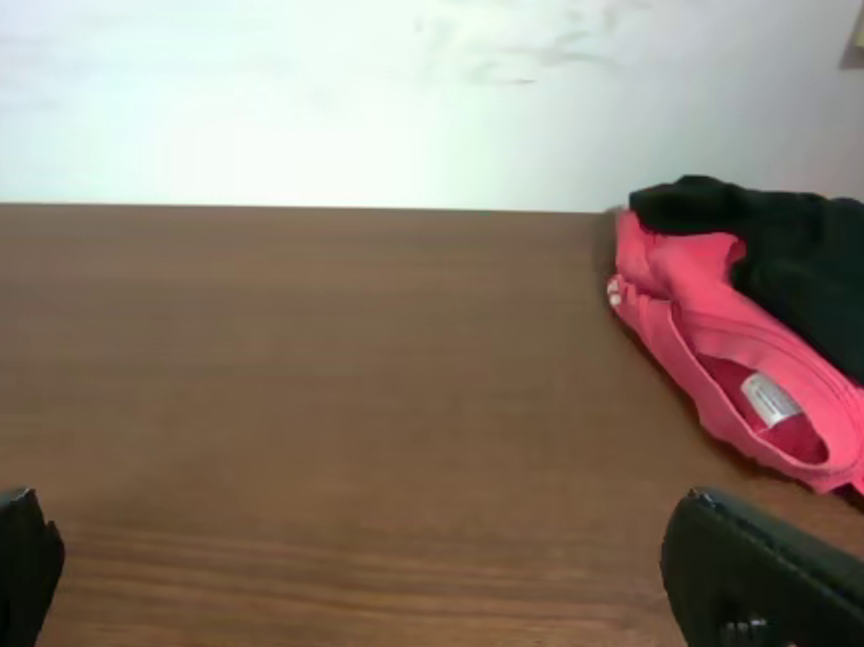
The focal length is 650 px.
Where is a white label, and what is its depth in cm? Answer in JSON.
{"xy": [774, 403], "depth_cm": 32.3}
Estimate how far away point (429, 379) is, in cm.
40.2
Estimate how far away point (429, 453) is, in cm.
34.9
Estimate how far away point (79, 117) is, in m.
0.582
